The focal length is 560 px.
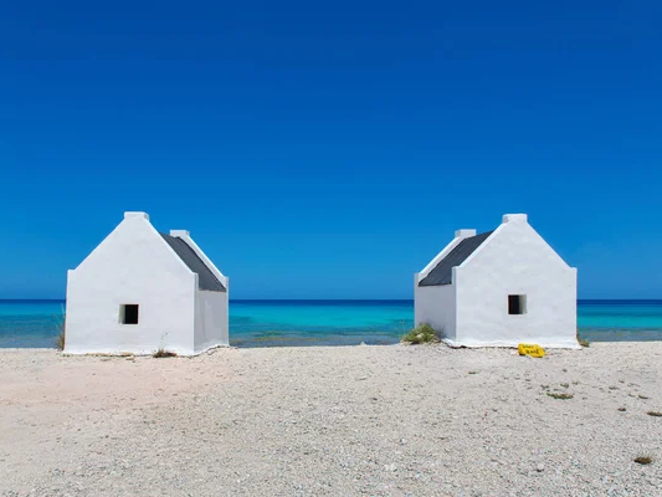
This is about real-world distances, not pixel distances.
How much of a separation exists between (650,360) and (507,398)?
314 inches

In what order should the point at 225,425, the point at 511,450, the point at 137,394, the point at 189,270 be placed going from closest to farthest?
the point at 511,450 → the point at 225,425 → the point at 137,394 → the point at 189,270

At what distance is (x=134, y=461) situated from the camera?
7.83 metres

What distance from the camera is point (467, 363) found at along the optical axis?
16.1m

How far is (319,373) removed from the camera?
1499 cm

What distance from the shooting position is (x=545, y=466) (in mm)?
7591

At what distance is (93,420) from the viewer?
9.95 metres

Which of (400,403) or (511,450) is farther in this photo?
(400,403)

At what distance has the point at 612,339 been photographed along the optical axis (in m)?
30.2

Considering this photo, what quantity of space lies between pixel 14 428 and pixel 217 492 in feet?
16.1

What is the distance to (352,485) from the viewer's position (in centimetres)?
702

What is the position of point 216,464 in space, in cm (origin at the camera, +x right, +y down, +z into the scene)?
(-158, 298, 778)

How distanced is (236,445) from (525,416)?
17.3 feet

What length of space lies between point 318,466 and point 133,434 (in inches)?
133

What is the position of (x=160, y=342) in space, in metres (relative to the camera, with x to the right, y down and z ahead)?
(-5.41, 2.99, 17.90)

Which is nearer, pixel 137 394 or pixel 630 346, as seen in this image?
pixel 137 394

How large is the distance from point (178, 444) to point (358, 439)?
2.79 meters

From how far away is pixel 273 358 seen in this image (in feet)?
58.9

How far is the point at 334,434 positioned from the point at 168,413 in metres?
3.40

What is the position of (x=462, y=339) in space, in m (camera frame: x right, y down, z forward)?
(4.33, 3.01, 18.56)

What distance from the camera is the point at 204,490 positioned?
22.4 ft

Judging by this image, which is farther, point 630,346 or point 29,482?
point 630,346

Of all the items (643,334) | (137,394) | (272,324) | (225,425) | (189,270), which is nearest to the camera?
(225,425)
